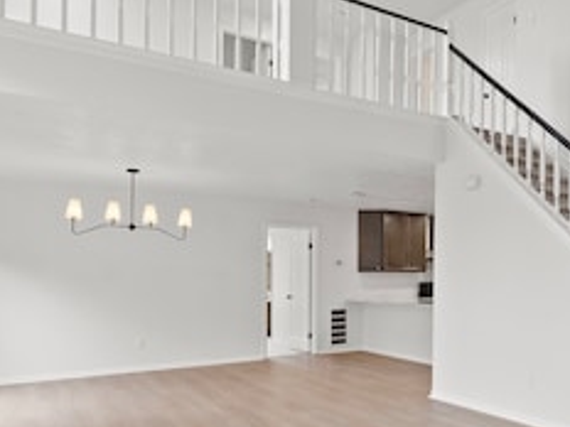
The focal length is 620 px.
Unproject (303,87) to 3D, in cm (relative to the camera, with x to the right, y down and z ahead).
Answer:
(20, -93, 489)

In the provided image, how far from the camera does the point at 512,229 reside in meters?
4.79

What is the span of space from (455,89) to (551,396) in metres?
3.07

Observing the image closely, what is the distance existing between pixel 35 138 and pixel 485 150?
11.3ft

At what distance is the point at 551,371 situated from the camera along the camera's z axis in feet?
14.2

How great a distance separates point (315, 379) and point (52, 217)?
3478 mm

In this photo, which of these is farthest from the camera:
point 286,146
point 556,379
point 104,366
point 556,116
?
point 104,366

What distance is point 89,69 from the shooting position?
4.36 metres

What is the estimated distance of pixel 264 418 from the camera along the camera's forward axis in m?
5.37

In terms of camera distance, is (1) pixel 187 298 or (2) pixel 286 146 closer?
(2) pixel 286 146

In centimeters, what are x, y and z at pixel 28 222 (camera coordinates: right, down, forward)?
(-262, 15, 796)

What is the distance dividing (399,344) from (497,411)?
3774 millimetres

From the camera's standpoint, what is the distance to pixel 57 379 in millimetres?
7793

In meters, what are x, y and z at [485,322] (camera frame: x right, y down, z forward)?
(1.72, 0.94, 5.02)

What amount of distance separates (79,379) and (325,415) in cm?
353

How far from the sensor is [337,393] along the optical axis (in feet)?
20.3

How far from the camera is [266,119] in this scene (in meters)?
4.76

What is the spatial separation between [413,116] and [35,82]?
272 cm

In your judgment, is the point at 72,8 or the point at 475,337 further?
the point at 72,8

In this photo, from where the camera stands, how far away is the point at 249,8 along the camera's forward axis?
8509 mm

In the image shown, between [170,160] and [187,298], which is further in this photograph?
[187,298]

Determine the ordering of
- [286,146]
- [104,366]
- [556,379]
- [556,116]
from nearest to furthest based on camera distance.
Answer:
[556,379] → [286,146] → [556,116] → [104,366]

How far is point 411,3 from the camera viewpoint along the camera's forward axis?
28.0ft
